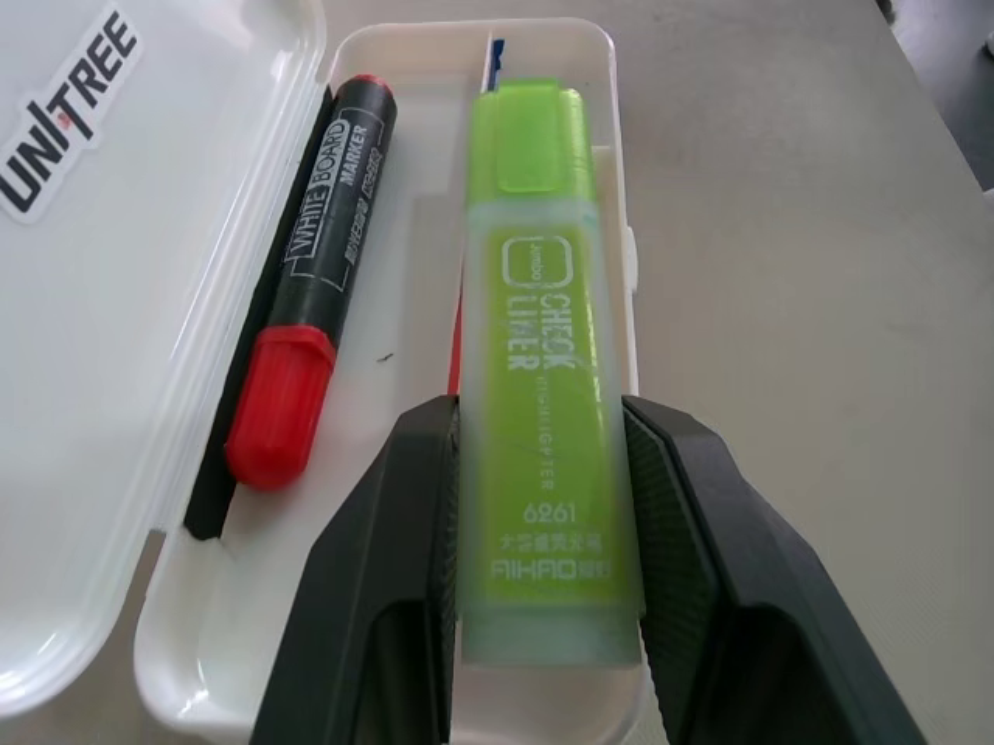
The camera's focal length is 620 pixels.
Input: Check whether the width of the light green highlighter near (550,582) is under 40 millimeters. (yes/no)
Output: yes
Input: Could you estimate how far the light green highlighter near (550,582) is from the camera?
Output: The camera is 78 millimeters from the light green highlighter near (550,582).
